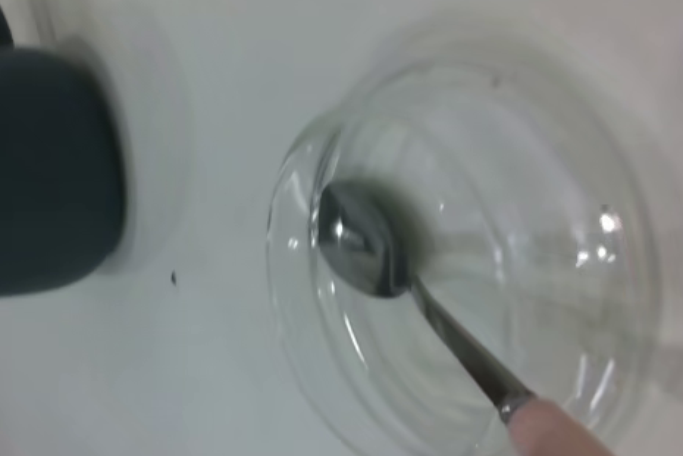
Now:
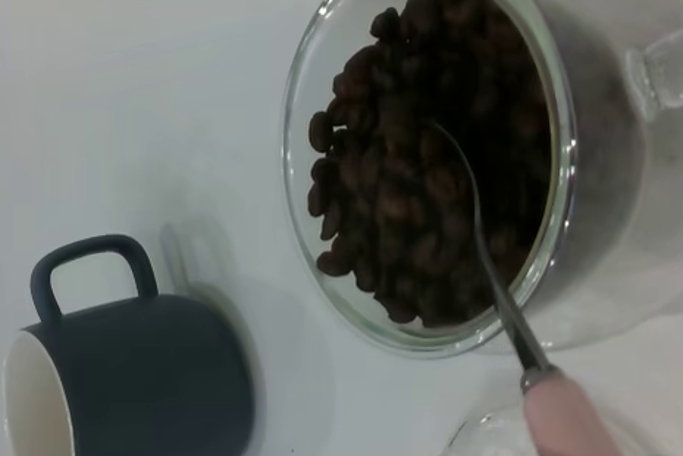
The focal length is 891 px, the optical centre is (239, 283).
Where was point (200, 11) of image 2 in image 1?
out of view
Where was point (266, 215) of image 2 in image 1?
out of view
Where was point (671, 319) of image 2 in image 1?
out of view
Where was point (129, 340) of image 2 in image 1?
out of view
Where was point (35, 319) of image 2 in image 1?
out of view
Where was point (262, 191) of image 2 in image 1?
out of view
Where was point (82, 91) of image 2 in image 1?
out of view
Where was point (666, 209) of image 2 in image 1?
out of view
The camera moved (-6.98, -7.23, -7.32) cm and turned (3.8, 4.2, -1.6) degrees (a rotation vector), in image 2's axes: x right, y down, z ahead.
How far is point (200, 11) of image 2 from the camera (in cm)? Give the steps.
Match in image 1: out of view, so can't triangulate
Depth by eye: about 38.3 cm
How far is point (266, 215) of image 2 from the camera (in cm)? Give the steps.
Match in image 1: out of view, so can't triangulate
Depth by eye: about 36.2 cm
